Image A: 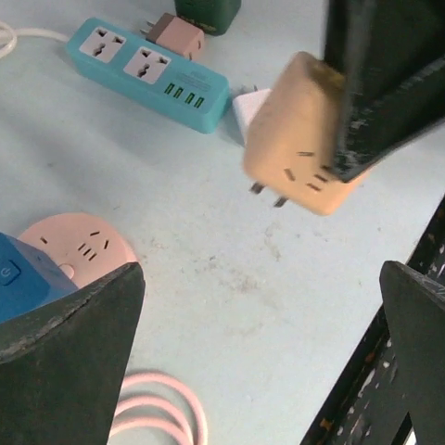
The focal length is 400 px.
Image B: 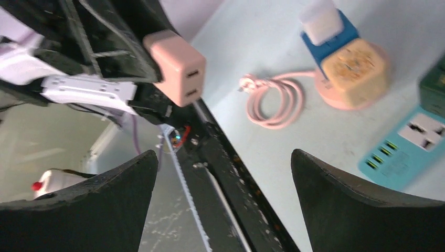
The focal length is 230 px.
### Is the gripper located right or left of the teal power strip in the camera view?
Left

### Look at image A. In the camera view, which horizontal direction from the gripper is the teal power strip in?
Left

